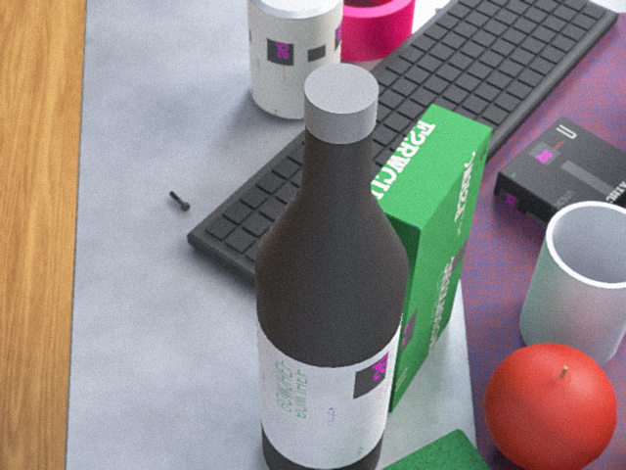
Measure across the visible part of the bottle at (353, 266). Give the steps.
True size ≈ 7.5 cm
Edges: (254, 266), (408, 266)
Size in pixels = 408 − 254 = 154 px
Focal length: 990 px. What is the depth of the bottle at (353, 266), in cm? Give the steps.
Distance from the camera = focal length × true size / size in pixels = 990 × 7.5 / 154 = 48.2 cm
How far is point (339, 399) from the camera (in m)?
0.518
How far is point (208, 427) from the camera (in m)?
0.638
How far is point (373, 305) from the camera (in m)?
0.466
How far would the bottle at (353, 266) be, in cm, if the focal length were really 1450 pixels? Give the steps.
Distance from the camera = focal length × true size / size in pixels = 1450 × 7.5 / 154 = 70.6 cm
